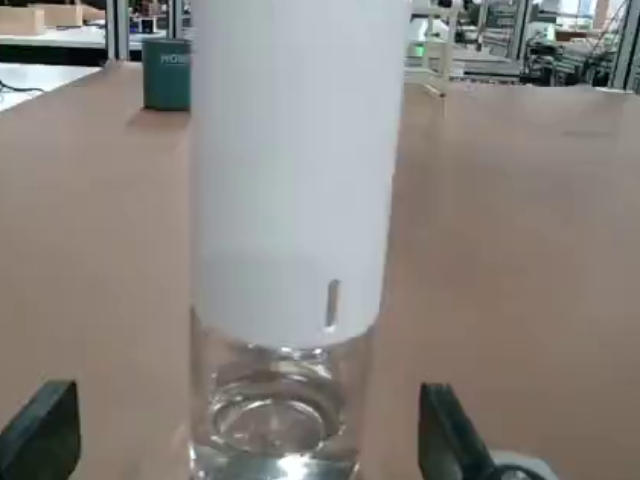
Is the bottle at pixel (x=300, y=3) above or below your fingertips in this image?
above
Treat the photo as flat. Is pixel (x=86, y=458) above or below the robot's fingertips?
below
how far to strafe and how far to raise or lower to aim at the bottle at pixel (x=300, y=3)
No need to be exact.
right 0 inches, up 4 inches
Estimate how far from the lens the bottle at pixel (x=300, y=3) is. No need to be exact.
approximately 5 inches
